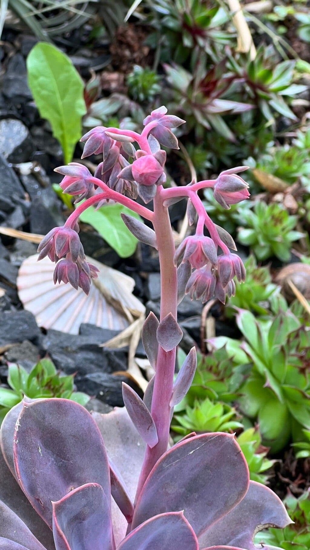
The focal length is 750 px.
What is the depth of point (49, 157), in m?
0.683
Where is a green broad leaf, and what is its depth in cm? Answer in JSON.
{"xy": [57, 93], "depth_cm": 64.6}
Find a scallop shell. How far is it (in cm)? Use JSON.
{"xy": [74, 302], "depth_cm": 59.1}
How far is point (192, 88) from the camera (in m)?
0.695
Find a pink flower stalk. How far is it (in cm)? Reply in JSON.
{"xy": [161, 238], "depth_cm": 35.1}
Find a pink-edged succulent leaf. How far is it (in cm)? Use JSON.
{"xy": [121, 456], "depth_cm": 42.5}
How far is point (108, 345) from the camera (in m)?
0.547
